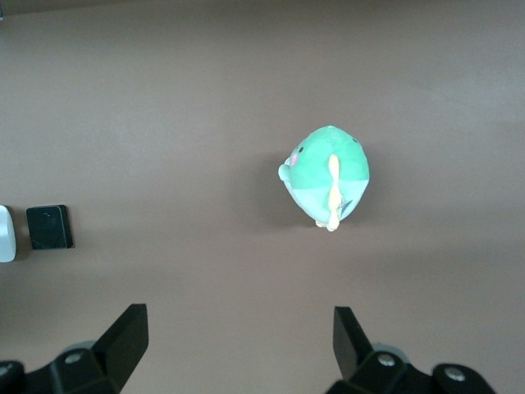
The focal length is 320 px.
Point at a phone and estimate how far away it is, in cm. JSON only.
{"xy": [49, 226], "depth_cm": 60.1}
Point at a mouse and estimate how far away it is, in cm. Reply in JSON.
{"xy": [6, 234], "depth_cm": 59.7}
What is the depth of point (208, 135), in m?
0.569
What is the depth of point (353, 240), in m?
0.572
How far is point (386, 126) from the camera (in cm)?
54.4
